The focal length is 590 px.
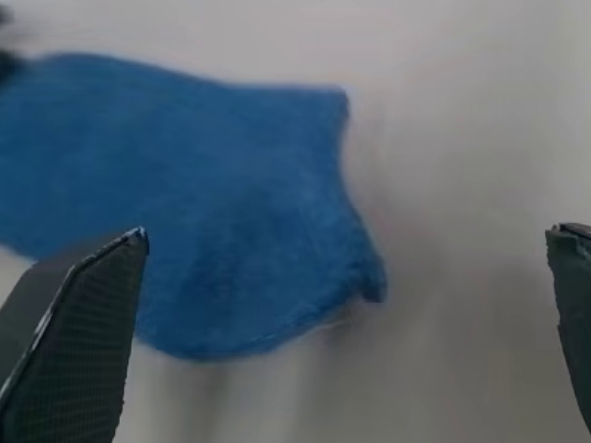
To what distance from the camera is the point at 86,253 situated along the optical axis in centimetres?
8.2

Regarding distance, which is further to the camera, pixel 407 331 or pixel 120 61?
pixel 120 61

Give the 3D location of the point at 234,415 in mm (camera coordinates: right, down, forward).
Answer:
(-13, 41, 126)

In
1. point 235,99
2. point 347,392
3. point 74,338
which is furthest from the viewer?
point 235,99

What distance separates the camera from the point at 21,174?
171 mm

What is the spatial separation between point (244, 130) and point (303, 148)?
0.061ft

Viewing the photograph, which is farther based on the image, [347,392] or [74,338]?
[347,392]

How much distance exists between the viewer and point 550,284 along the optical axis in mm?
117

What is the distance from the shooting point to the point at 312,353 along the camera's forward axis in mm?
127

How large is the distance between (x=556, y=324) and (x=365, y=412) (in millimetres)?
41

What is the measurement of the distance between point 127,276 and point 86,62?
0.121 metres

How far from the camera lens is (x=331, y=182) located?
14.3 cm

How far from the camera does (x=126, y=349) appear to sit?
0.091m

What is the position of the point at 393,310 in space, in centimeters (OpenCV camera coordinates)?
(2.1, 1.9, 12.5)

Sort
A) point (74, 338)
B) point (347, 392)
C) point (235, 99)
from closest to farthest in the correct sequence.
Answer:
point (74, 338)
point (347, 392)
point (235, 99)

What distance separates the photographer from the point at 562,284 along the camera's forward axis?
93 mm

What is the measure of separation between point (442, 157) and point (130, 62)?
104mm

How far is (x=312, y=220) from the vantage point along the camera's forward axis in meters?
0.139

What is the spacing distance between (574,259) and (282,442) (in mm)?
68

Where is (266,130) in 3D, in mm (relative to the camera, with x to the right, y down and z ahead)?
(-8, -25, 155)

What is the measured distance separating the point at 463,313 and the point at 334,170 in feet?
0.155

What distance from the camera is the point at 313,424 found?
0.122m
